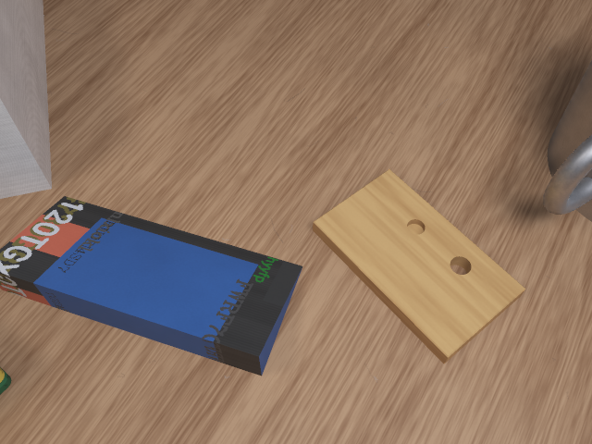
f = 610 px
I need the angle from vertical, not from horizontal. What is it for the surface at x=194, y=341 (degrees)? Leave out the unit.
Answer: 0
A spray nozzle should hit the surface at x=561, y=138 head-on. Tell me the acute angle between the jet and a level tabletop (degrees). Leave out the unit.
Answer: 0
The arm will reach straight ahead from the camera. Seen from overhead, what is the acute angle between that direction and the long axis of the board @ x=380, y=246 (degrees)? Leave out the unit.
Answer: 39
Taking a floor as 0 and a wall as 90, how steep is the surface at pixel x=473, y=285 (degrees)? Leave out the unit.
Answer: 0
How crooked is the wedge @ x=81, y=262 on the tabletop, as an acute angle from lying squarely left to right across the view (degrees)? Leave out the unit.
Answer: 19
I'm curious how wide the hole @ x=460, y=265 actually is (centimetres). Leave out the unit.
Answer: 1
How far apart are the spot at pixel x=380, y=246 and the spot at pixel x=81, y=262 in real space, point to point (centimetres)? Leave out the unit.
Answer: 13
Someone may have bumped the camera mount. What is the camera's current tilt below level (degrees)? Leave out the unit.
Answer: 57
